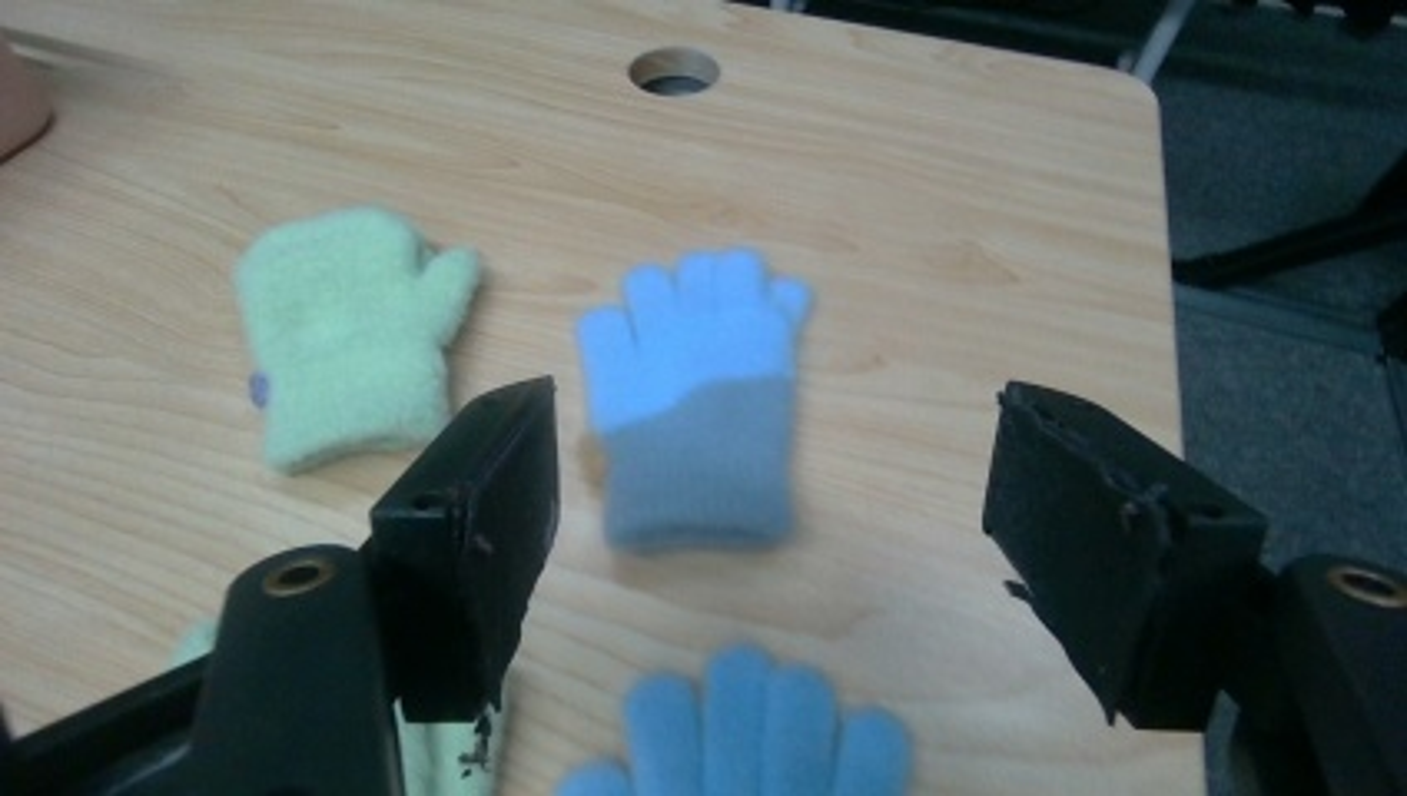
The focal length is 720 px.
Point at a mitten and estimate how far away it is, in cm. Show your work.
Pixel: (353, 296)
Edge pixels: (252, 354), (464, 311)
Span in pixels = sqrt((464 - 252)**2 + (354 - 311)**2) = 216 px
Physical span ~ 7.2 cm
Depth = focal length * physical span / span in pixels = 720 * 7.2 / 216 = 24.0 cm
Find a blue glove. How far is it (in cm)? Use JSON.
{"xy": [748, 744], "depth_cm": 18.5}
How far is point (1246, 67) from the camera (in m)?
1.528
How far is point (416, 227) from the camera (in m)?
0.314
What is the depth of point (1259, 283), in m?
1.136
